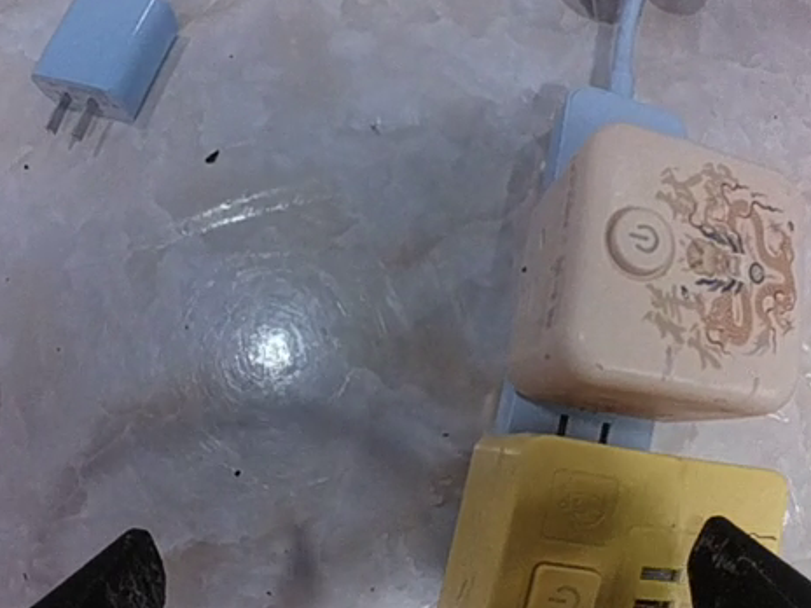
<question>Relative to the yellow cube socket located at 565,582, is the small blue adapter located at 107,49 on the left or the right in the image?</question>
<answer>left</answer>
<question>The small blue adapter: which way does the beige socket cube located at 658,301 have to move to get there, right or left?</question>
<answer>left</answer>
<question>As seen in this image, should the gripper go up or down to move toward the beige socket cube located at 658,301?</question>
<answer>up</answer>
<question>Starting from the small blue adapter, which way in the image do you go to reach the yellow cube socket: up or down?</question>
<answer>down</answer>
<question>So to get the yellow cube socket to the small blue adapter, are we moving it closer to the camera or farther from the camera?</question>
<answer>farther</answer>
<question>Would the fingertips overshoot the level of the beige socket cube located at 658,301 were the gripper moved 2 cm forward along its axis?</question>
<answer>no</answer>
